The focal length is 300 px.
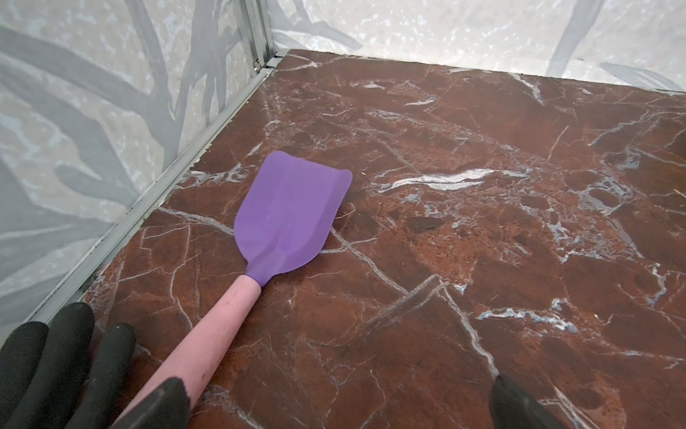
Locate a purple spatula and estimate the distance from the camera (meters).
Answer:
(290,210), 0.211 meters

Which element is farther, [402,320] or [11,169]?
[11,169]

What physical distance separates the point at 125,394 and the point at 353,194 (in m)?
0.18

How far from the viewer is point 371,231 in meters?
0.22

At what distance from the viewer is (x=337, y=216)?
228 mm

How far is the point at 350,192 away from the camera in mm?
243

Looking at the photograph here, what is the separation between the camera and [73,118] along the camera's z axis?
244 millimetres

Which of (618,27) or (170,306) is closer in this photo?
(170,306)

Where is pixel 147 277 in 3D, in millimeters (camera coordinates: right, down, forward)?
(-131, 40, 199)

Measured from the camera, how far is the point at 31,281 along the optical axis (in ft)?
0.76

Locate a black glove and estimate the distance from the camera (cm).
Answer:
(22, 397), 13.6 cm

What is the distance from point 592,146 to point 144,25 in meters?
0.43

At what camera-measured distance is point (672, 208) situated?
224 millimetres

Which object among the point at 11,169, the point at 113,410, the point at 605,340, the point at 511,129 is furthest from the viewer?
the point at 511,129

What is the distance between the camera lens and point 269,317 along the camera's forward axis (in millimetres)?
180

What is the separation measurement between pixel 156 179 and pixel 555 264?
37.5cm

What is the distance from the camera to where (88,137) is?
257 mm

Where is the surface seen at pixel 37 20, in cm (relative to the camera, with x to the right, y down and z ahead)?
(-21.6, -12.8, 21.4)

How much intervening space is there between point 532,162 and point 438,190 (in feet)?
0.29
